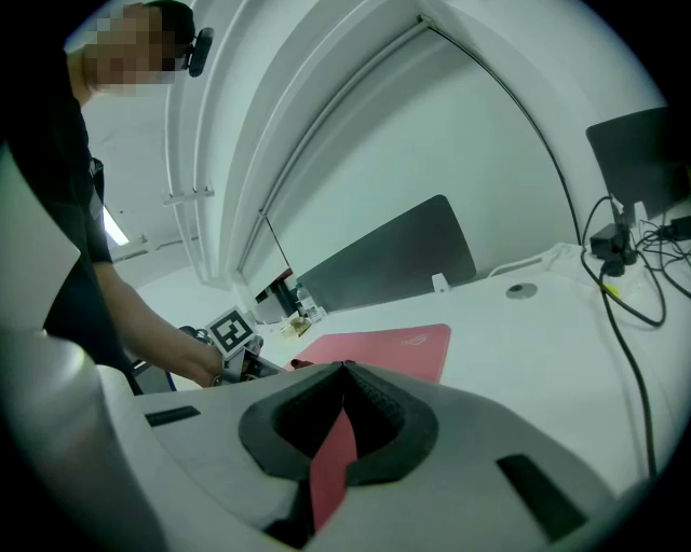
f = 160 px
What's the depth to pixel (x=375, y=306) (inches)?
24.0 in
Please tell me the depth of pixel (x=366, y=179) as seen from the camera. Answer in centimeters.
70.5 cm
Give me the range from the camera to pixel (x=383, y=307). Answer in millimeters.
555 mm
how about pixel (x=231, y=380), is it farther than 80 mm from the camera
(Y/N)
Y
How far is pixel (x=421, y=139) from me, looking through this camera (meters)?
0.491 m
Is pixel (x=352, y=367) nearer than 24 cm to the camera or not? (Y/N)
Y
